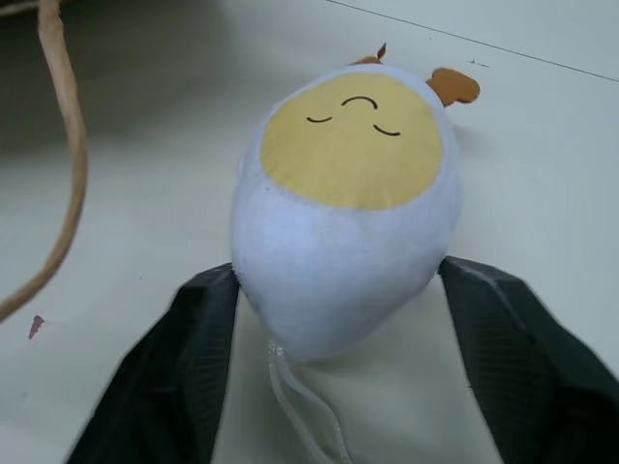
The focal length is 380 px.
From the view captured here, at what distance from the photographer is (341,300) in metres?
0.080

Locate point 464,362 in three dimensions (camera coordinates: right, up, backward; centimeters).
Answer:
(3.6, -2.9, -8.5)

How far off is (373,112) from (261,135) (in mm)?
29

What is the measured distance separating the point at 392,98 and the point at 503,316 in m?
0.059

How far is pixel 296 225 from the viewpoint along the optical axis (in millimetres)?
80

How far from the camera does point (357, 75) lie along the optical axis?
103 mm

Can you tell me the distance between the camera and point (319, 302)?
0.081 m

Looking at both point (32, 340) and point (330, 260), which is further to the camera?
point (32, 340)

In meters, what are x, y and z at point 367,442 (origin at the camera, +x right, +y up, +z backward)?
(0.017, -0.058, -0.104)

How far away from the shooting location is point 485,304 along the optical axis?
77mm

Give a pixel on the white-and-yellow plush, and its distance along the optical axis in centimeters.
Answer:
[347,203], 7.9 centimeters

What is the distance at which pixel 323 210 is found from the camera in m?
0.079

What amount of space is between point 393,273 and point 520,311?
0.025 metres

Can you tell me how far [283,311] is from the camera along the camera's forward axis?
8.5 centimetres

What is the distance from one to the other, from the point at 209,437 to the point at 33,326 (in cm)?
7.5

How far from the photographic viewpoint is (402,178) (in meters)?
0.085
